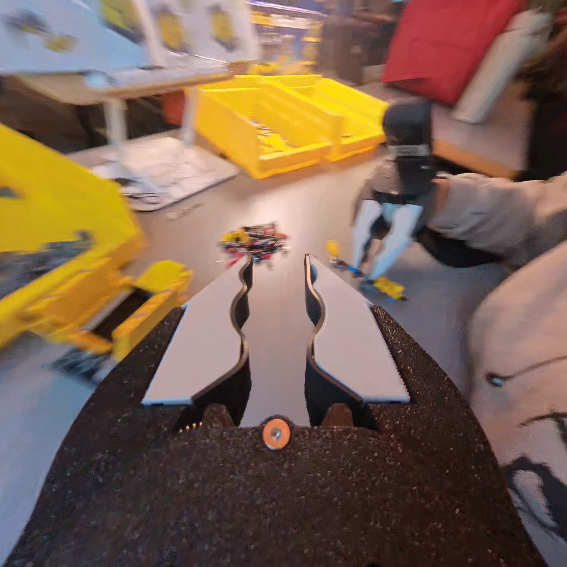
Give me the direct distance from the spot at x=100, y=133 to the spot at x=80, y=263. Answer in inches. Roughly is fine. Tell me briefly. Roughly 90 in in a straight line.
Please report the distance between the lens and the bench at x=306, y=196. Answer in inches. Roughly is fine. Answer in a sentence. The camera is 19 in from the bench at x=306, y=196.
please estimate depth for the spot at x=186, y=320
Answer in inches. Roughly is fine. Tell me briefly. Around 3 in.
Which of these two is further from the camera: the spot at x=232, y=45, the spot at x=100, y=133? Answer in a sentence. The spot at x=100, y=133 is the farther one.
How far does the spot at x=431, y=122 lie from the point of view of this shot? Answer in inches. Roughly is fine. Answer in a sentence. It's about 9 in away.
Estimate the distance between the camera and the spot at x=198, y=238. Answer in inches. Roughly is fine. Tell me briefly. Depth: 14 in.
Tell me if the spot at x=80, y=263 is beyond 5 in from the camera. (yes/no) Yes
